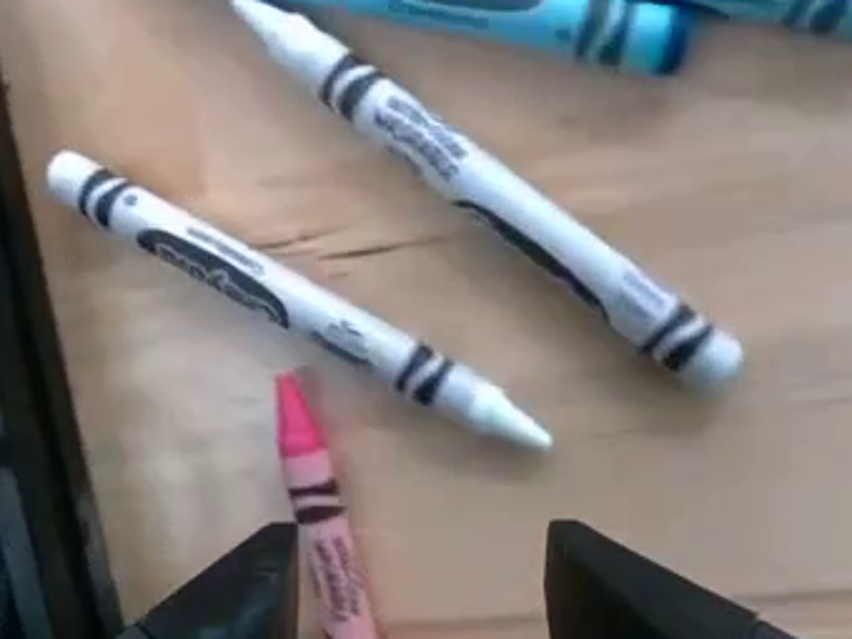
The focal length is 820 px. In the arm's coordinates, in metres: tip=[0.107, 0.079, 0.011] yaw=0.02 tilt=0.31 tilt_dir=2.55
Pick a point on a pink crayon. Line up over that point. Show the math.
Pink crayon: at (306, 462)
Where the gripper would land: (455, 510)
Gap right in the image ≈ -0.025 m
Gap up in the image ≈ 0.007 m
Image right, in the arm's axes = (cos(yaw), sin(yaw)) = (cos(0.02), sin(0.02)) = (1.000, 0.020)
Image up, in the arm's axes = (-sin(yaw), cos(yaw)) = (-0.020, 1.000)
Move = gap right × image right + gap up × image up = -0.025 × (1.000, 0.020) + 0.007 × (-0.020, 1.000) = (-0.025, 0.007) m
Goal = tip + move = (0.107, 0.079) + (-0.025, 0.007) = (0.082, 0.086) m
Length of the move = √((-0.025)² + 0.007²) = 0.026 m
Lined up before the move (within 0.02 m)? 0.026 ≥ 0.02, so no
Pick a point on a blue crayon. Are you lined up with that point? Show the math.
Blue crayon: at (602, 28)
Where the gripper would land: (455, 510)
Gap right in the image ≈ 0.020 m
Gap up in the image ≈ 0.072 m
Image right, in the arm's axes = (cos(yaw), sin(yaw)) = (cos(0.02), sin(0.02)) = (1.000, 0.020)
Image up, in the arm's axes = (-sin(yaw), cos(yaw)) = (-0.020, 1.000)
Move = gap right × image right + gap up × image up = 0.020 × (1.000, 0.020) + 0.072 × (-0.020, 1.000) = (0.019, 0.072) m
Goal = tip + move = (0.107, 0.079) + (0.019, 0.072) = (0.126, 0.151) m
Length of the move = √(0.019² + 0.072²) = 0.074 m
Lined up (within 0.02 m)? 0.074 ≥ 0.02, so no
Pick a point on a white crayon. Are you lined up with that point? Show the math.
White crayon: at (261, 286)
Where the gripper would land: (455, 510)
Gap right in the image ≈ -0.030 m
Gap up in the image ≈ 0.037 m
Image right, in the arm's axes = (cos(yaw), sin(yaw)) = (cos(0.02), sin(0.02)) = (1.000, 0.020)
Image up, in the arm's axes = (-sin(yaw), cos(yaw)) = (-0.020, 1.000)
Move = gap right × image right + gap up × image up = -0.030 × (1.000, 0.020) + 0.037 × (-0.020, 1.000) = (-0.031, 0.036) m
Goal = tip + move = (0.107, 0.079) + (-0.031, 0.036) = (0.076, 0.115) m
Length of the move = √((-0.031)² + 0.036²) = 0.048 m
Lined up (within 0.02 m)? 0.048 ≥ 0.02, so no
